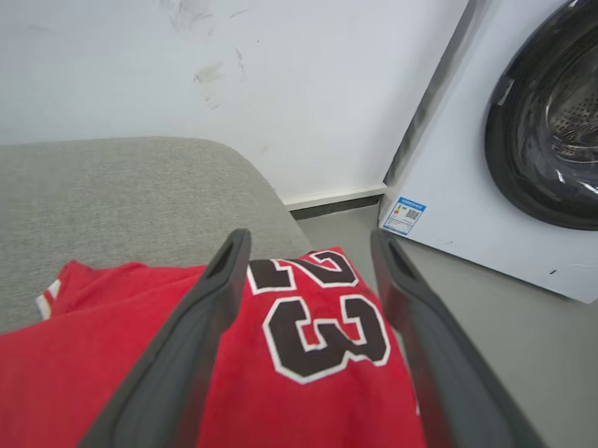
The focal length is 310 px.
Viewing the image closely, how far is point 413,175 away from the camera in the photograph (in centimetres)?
73.6

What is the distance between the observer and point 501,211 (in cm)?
73.4

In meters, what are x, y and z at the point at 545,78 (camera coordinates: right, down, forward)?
(0.433, -0.256, 0.502)

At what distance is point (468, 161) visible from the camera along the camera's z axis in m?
0.673

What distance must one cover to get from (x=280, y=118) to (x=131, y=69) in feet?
0.822

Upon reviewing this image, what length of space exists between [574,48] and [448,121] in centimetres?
22.7

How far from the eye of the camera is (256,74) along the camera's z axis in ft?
1.629

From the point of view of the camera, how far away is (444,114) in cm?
62.7

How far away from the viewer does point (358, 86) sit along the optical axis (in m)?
0.593

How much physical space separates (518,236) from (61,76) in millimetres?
964

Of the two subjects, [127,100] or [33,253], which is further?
[127,100]

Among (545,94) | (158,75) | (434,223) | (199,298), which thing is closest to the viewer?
(199,298)

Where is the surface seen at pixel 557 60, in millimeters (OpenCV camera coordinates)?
(437, -277, 480)

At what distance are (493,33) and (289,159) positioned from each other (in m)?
0.438

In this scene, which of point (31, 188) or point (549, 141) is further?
point (549, 141)

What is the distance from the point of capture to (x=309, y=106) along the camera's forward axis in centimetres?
58.0

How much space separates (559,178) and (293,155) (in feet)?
1.823

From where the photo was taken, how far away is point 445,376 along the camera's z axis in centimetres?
6.0

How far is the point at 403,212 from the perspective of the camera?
2.676 feet

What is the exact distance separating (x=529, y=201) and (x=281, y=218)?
2.100ft

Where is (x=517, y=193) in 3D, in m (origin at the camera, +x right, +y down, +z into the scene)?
(0.487, -0.069, 0.655)

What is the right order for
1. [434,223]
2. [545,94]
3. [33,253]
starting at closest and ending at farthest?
[33,253]
[545,94]
[434,223]

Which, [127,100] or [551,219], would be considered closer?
[127,100]
